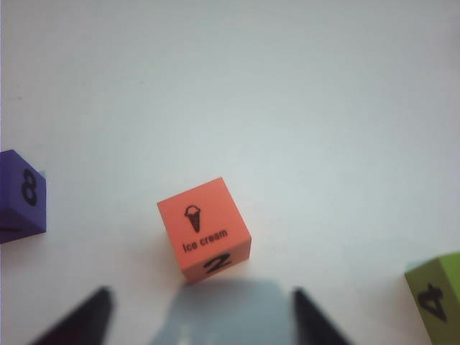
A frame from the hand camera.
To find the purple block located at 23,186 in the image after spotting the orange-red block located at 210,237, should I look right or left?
Left
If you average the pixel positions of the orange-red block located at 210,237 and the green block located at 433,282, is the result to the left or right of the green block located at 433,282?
Left
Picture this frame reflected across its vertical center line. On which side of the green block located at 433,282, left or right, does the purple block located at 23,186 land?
Right
